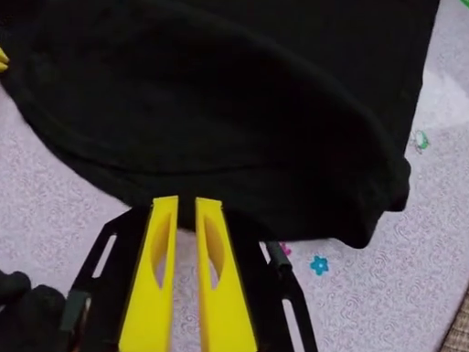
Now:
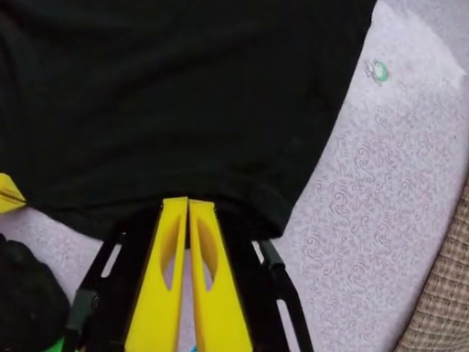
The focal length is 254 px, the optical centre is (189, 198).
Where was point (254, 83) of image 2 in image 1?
[308, 148]
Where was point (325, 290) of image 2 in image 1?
[358, 348]
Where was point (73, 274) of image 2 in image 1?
hidden
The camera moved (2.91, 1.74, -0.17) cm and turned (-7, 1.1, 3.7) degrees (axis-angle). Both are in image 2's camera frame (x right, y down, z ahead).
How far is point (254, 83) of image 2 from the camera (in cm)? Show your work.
In image 1: (308, 148)
Lens distortion: too large to triangulate
Estimated depth ~ 14.6 cm
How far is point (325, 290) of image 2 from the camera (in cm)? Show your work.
In image 1: (358, 348)
Lens distortion: too large to triangulate
Estimated depth ~ 15.4 cm
